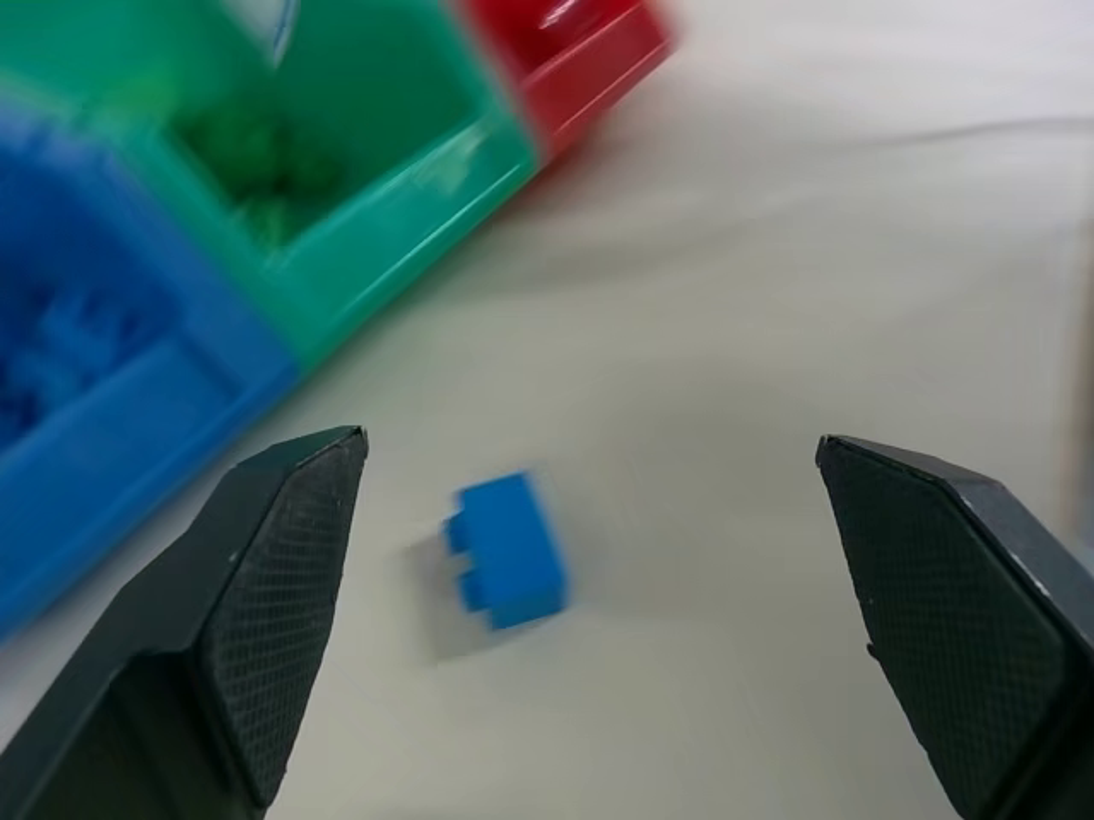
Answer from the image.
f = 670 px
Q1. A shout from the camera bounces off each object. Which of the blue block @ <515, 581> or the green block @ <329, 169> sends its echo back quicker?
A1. the blue block

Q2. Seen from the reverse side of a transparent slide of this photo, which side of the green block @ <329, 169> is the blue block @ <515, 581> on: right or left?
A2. left

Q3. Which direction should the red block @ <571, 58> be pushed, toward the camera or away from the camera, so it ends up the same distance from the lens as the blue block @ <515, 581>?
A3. toward the camera

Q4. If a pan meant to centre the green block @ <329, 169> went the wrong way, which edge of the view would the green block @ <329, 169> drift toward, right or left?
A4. left

